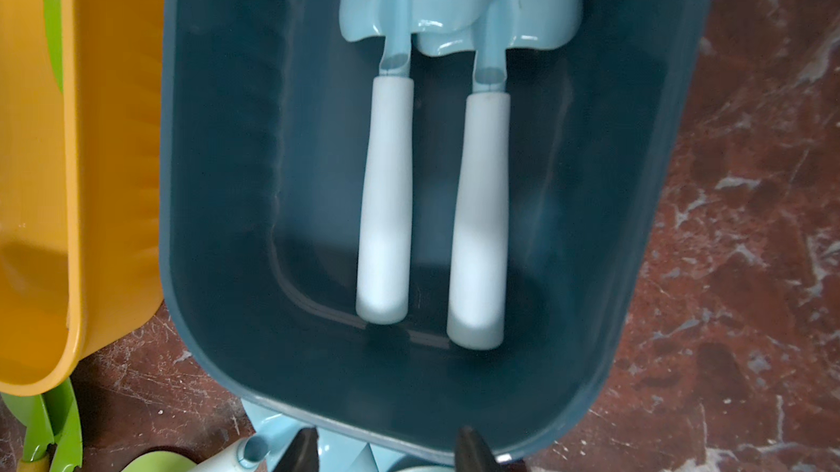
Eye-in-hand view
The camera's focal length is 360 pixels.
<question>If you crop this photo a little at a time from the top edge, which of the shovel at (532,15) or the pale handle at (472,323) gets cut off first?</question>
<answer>the shovel</answer>
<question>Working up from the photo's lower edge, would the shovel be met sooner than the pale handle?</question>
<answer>no</answer>
